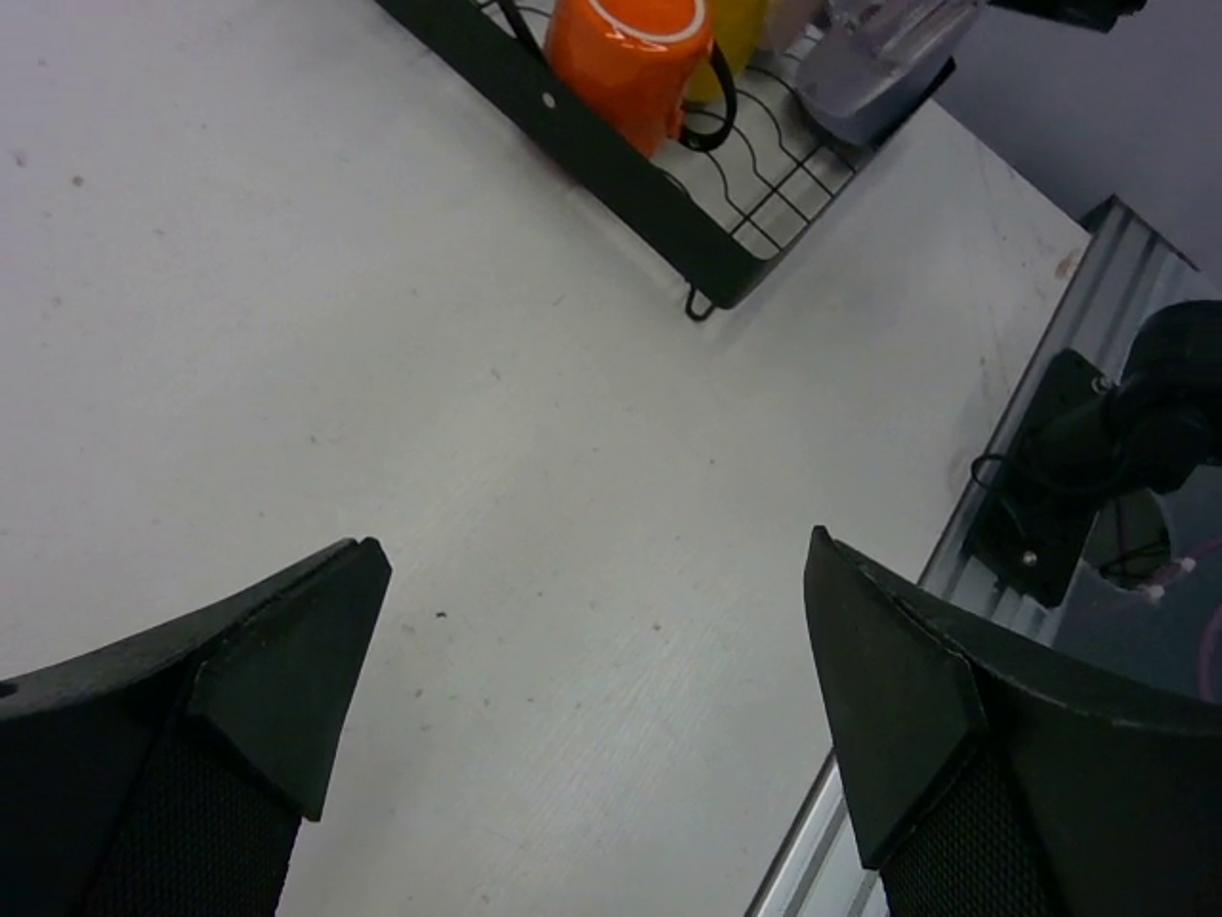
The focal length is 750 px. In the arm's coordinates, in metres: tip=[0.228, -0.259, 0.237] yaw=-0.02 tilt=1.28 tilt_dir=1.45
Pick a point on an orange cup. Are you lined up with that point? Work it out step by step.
Orange cup: at (631, 56)
Where the gripper would land if lowered straight down: (451, 706)
Offset right in the picture ≈ 0.050 m
Offset up in the picture ≈ 0.307 m
Picture right, in the arm's axes = (cos(yaw), sin(yaw)) = (cos(-0.02), sin(-0.02)) = (1.000, -0.020)
Picture up, in the arm's axes = (-sin(yaw), cos(yaw)) = (0.020, 1.000)
Move = offset right × picture right + offset up × picture up = 0.050 × (1.000, -0.020) + 0.307 × (0.020, 1.000) = (0.056, 0.306) m
Target = tip + move = (0.228, -0.259) + (0.056, 0.306) = (0.284, 0.047) m
Distance to move = √(0.056² + 0.306²) = 0.311 m
Lined up (within 0.02 m)? 0.311 ≥ 0.02, so no
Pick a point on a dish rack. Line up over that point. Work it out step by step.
Dish rack: at (745, 214)
Where the gripper would land if lowered straight down: (451, 706)
Offset right in the picture ≈ 0.164 m
Offset up in the picture ≈ 0.317 m
Picture right, in the arm's axes = (cos(yaw), sin(yaw)) = (cos(-0.02), sin(-0.02)) = (1.000, -0.020)
Picture up, in the arm's axes = (-sin(yaw), cos(yaw)) = (0.020, 1.000)
Move = offset right × picture right + offset up × picture up = 0.164 × (1.000, -0.020) + 0.317 × (0.020, 1.000) = (0.170, 0.314) m
Target = tip + move = (0.228, -0.259) + (0.170, 0.314) = (0.398, 0.055) m
Distance to move = √(0.170² + 0.314²) = 0.357 m
Lined up to begin with (within 0.02 m)? 0.357 ≥ 0.02, so no
